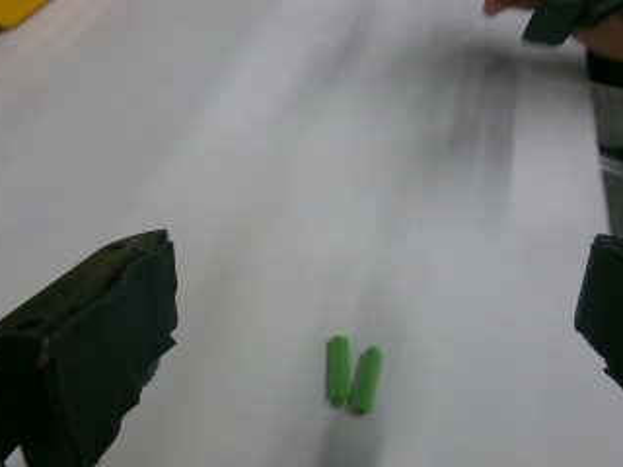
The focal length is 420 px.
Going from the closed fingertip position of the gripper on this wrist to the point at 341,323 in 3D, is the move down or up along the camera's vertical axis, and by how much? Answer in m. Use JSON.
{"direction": "down", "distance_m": 0.031}

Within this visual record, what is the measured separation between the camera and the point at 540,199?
22.6 centimetres

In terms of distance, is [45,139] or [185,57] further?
[185,57]

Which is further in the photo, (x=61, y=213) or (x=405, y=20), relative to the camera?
(x=405, y=20)

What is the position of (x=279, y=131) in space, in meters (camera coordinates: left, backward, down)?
(0.017, -0.231, -0.056)

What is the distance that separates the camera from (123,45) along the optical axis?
0.838 feet

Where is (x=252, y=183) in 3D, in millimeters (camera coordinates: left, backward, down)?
(29, -210, -24)

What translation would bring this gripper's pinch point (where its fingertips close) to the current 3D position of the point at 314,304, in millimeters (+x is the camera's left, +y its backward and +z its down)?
(16, -67, 23)

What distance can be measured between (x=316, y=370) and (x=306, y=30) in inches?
8.98

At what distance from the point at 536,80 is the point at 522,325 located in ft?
0.635

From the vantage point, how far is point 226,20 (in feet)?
0.923

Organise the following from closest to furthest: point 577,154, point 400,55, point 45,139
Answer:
point 45,139 < point 577,154 < point 400,55

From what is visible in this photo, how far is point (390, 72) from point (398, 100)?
2.7cm

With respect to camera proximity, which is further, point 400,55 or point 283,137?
point 400,55

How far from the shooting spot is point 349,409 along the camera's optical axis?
0.512 ft

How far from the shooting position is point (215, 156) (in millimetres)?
216

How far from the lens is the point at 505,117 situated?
0.856 feet

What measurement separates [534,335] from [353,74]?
0.602 ft

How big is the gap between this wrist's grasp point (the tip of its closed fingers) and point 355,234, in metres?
0.089

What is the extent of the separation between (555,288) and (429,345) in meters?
0.075

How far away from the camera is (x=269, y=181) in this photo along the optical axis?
0.212 m

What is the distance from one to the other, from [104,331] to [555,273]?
0.663 feet

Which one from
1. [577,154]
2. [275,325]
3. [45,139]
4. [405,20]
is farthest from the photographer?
[405,20]

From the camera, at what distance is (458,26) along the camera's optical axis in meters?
0.313

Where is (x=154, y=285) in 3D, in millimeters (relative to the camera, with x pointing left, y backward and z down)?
(31, -87, 10)

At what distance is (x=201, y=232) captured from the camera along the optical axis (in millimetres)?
191

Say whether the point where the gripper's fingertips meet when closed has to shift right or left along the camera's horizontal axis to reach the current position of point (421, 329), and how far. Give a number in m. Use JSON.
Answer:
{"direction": "right", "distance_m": 0.030}
